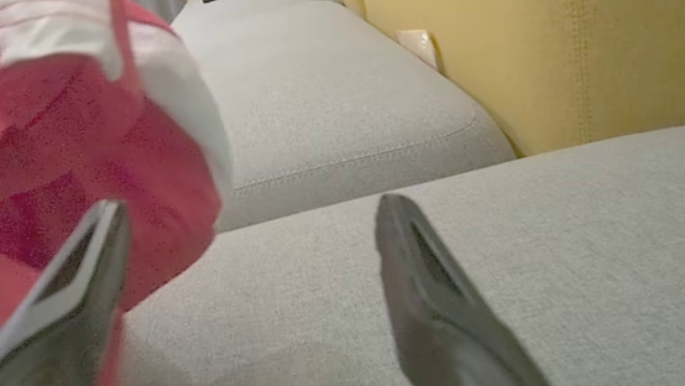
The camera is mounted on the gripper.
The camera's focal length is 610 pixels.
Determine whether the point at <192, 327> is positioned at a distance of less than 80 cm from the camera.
Yes
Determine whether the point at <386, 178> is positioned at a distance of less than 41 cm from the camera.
No
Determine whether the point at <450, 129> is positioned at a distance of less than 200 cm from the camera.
Yes
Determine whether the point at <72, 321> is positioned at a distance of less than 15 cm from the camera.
Yes
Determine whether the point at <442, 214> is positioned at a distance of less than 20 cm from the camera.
No
